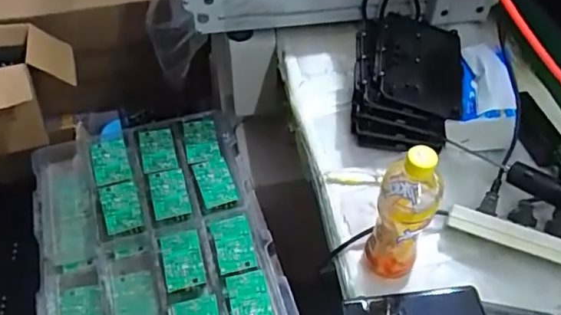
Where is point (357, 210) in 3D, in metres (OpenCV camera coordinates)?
(0.108, 0.074, 0.749)

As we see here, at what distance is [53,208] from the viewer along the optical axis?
0.91 meters

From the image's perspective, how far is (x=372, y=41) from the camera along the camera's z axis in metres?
0.80

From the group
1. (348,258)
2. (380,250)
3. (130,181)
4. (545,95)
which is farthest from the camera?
(130,181)

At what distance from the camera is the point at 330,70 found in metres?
0.91

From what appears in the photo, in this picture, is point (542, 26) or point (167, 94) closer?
point (542, 26)

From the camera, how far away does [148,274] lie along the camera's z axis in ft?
2.89

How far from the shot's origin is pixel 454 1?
0.92 m

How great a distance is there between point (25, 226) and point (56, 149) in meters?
0.40

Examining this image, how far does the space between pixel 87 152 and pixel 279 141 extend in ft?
1.34

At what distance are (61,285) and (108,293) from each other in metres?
0.08

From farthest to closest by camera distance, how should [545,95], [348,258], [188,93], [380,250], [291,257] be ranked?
[188,93]
[291,257]
[545,95]
[348,258]
[380,250]

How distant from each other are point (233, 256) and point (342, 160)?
0.24 m

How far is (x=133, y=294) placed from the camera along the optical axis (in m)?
0.86

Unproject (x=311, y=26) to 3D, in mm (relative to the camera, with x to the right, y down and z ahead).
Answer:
(57, -236, 961)

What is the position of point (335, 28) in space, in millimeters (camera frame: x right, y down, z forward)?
(101, -235, 973)

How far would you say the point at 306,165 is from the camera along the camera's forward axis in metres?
0.81

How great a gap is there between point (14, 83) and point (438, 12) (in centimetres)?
81.2

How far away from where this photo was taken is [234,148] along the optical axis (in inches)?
39.61

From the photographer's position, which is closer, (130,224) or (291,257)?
(130,224)

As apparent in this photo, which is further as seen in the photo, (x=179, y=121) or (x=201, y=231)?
(x=179, y=121)

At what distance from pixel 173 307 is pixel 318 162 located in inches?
12.40

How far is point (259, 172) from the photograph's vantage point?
1.31 metres
